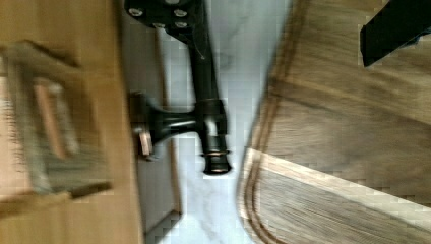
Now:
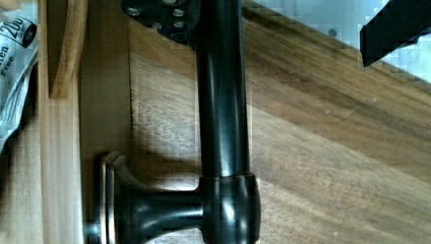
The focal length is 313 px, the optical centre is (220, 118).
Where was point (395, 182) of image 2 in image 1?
out of view
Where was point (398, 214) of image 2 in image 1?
out of view
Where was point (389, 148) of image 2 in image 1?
out of view
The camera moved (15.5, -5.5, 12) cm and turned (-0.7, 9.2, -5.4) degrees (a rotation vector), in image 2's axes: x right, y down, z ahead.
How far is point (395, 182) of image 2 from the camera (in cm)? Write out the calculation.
Match in image 1: out of view, so can't triangulate
Estimated depth ≈ 21.4 cm
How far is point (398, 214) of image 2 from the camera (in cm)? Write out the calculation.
Match in image 1: out of view, so can't triangulate
Estimated depth ≈ 21.3 cm
